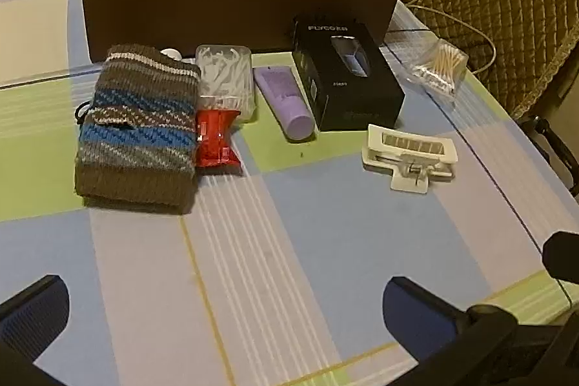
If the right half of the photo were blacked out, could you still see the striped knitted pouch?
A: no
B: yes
B
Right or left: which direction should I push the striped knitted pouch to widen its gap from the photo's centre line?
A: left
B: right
A
